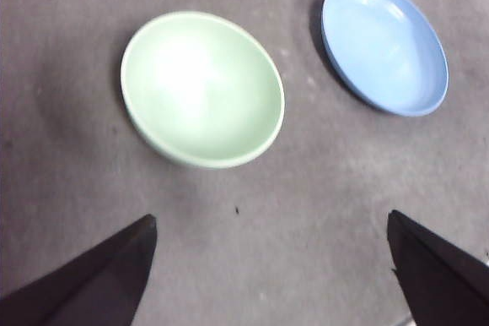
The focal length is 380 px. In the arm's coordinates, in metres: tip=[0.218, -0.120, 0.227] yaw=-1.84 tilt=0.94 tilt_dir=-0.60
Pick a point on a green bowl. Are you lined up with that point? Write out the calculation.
Green bowl: pixel (203, 86)
Spot straight below the gripper: (164, 295)
Gap right in the image ≈ 0.008 m
Gap up in the image ≈ 0.181 m
Image right, in the arm's axes = (cos(yaw), sin(yaw)) = (cos(-1.84), sin(-1.84)) = (-0.266, -0.964)
Image up, in the arm's axes = (-sin(yaw), cos(yaw)) = (0.964, -0.266)
Move = gap right * image right + gap up * image up = 0.008 * (-0.266, -0.964) + 0.181 * (0.964, -0.266) = (0.172, -0.056) m
Goal = tip + move = (0.218, -0.120) + (0.172, -0.056) = (0.390, -0.176) m
Length of the move = sqrt(0.172^2 + (-0.056)^2) = 0.181 m
Lined up (within 0.02 m)? 0.181 >= 0.02, so no
